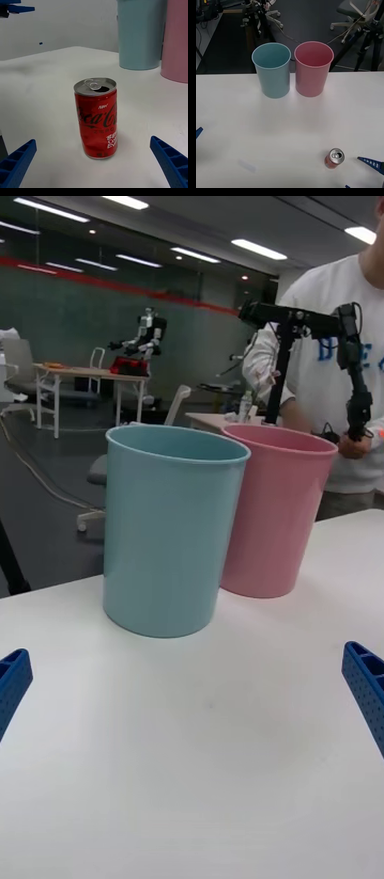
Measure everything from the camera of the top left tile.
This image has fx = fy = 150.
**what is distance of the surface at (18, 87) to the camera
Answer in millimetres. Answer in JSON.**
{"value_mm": 479}

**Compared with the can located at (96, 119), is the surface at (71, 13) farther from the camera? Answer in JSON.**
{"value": true}

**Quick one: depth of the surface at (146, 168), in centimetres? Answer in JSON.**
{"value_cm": 19.4}

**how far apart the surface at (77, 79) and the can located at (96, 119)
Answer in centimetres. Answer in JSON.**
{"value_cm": 33.6}

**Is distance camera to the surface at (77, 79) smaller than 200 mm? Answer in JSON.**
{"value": false}

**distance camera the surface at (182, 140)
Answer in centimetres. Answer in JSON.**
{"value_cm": 23.3}

